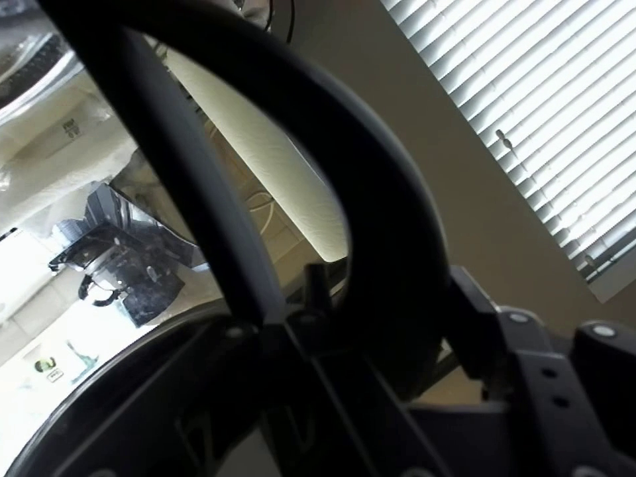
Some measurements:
- nearer to lens (the spot at [301, 203] / the handle at [389, 199]): handle at [389, 199]
- farther from viewpoint the spot at [504, 371] vs the spot at [558, 191]: spot at [558, 191]
- how much farther the spot at [496, 134] is than the spot at [28, 195] (mm): 889
